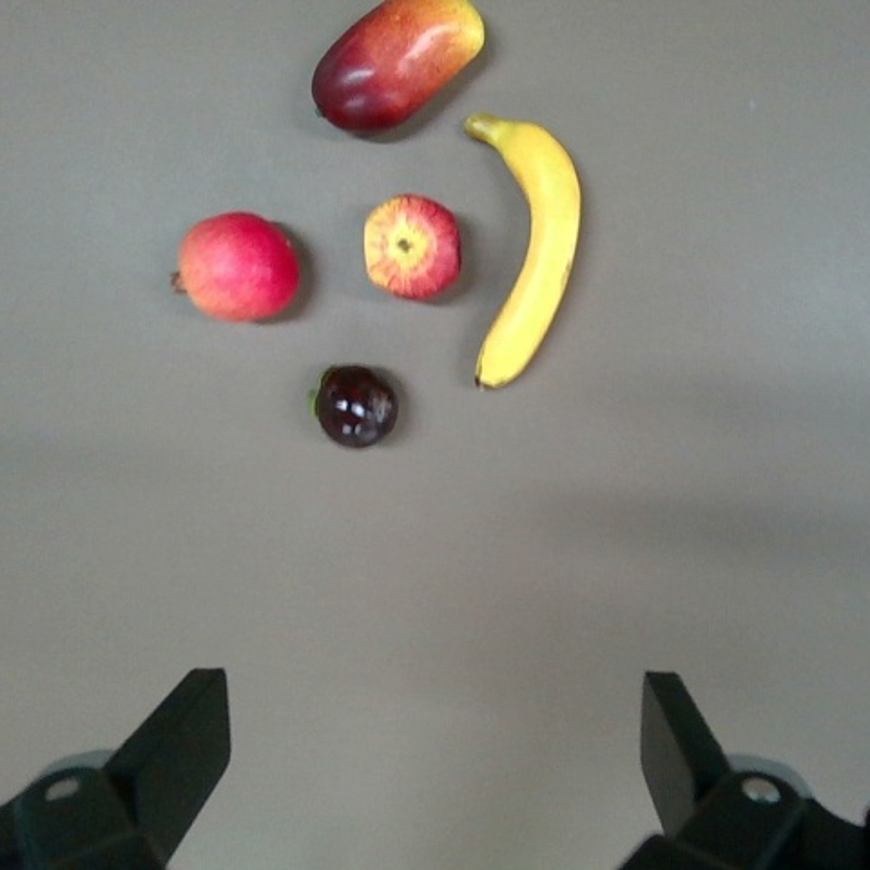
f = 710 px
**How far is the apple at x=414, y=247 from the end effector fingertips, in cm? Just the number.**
35.2

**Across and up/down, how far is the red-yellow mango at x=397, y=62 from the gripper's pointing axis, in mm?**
left 42 and up 280

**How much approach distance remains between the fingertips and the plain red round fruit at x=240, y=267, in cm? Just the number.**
31.2

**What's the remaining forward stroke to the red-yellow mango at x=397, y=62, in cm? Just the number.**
30.9

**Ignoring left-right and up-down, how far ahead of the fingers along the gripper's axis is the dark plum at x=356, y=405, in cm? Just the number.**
33.5

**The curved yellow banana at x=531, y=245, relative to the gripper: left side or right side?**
right

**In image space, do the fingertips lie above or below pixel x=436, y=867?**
above

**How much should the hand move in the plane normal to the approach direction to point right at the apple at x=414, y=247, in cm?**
left 3.3 and up 16.3

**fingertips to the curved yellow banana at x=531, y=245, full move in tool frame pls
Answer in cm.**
right 4.6, up 16.9 and forward 33.3

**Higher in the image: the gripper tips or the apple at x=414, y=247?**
the apple at x=414, y=247

